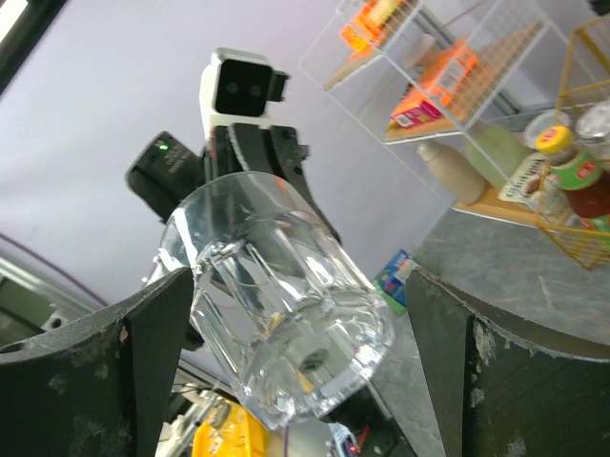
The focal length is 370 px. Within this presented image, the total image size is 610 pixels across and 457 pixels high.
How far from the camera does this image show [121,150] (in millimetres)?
806

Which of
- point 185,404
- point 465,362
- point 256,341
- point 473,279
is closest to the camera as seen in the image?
point 465,362

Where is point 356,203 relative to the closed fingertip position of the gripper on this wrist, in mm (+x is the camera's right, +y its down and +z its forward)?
(135, -82, 776)

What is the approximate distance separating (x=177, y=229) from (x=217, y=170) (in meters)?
0.095

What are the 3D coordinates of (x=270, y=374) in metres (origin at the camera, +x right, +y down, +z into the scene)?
(-0.012, 0.051, 0.131)

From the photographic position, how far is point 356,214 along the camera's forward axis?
0.931m

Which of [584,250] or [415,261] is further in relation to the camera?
[415,261]

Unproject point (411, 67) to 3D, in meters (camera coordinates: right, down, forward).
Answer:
(0.205, -0.307, 0.702)

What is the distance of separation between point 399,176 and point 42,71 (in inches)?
32.12

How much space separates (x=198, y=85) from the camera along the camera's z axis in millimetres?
808

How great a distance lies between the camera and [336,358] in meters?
0.143

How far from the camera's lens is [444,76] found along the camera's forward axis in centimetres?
59.5

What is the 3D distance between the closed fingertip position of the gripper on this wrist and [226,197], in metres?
0.049

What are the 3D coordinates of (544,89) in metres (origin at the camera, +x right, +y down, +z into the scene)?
(0.538, -0.312, 0.821)

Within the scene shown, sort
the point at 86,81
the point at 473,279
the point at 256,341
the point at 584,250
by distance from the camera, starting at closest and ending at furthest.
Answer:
1. the point at 256,341
2. the point at 584,250
3. the point at 473,279
4. the point at 86,81

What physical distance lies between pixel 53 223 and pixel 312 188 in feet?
1.920

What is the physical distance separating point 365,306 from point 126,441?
0.085m

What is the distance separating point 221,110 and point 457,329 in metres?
0.233

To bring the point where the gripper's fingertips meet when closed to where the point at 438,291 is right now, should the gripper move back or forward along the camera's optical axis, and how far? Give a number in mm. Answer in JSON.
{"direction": "back", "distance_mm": 35}

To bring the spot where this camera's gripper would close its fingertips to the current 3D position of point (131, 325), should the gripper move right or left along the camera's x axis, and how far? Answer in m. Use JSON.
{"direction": "left", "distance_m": 0.042}

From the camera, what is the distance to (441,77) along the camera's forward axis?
0.593 metres

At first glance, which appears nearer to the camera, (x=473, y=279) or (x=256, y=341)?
(x=256, y=341)

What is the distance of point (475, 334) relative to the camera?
0.090 m

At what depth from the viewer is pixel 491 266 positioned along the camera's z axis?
0.670m

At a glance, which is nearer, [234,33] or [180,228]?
[180,228]

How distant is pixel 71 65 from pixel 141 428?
878 mm

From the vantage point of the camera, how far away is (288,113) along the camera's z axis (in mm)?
855
